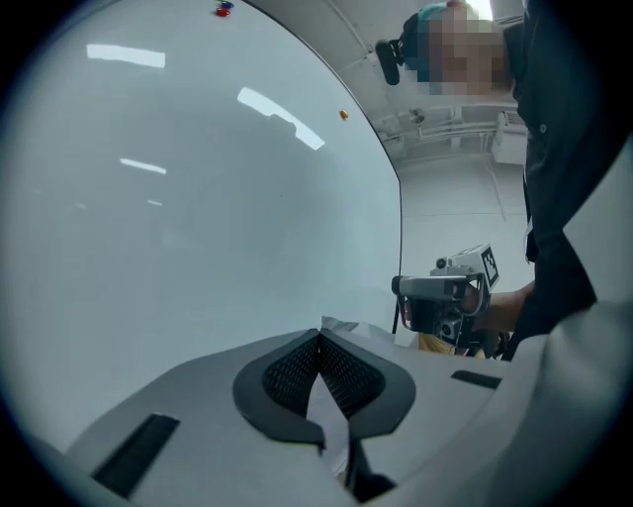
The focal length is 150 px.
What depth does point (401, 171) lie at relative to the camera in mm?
2139

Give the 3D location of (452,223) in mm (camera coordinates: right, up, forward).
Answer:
(1858, 450, 1624)

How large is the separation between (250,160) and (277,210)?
71 millimetres

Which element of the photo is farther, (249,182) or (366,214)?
(366,214)

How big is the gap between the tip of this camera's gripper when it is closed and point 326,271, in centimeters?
15.9

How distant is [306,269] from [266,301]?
0.252 feet

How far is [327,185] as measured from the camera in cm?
26.4

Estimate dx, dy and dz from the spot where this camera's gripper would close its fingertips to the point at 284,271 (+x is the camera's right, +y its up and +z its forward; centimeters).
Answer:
(-5.3, 3.2, 8.9)

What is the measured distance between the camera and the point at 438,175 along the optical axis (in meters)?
1.765

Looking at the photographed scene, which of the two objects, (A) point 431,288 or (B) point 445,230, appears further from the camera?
(B) point 445,230

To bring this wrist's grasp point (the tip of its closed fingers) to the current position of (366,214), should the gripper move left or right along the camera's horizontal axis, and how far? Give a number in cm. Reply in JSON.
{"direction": "right", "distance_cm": 12.7}

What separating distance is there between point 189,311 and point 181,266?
0.146 ft

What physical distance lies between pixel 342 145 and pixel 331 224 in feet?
0.674

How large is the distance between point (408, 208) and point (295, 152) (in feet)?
7.835

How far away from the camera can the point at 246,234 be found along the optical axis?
0.160 m

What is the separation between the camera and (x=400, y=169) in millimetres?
2147

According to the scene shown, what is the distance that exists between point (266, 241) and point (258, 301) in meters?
0.075

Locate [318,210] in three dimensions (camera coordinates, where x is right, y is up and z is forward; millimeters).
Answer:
(3, 77, 248)

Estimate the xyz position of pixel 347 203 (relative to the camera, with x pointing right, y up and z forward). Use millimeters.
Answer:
(67, 116, 317)

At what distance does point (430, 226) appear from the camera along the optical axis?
5.939ft

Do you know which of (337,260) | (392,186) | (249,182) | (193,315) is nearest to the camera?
(193,315)

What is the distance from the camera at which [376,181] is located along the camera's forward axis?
46.4cm

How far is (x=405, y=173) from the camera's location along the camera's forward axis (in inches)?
82.39

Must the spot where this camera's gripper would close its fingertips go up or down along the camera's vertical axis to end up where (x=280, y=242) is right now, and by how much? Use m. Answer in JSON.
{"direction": "up", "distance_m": 0.072}

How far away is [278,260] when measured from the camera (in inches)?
7.54

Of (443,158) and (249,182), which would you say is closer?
(249,182)

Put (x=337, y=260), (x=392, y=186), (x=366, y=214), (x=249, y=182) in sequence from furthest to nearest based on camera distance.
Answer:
(x=392, y=186) > (x=366, y=214) > (x=337, y=260) > (x=249, y=182)
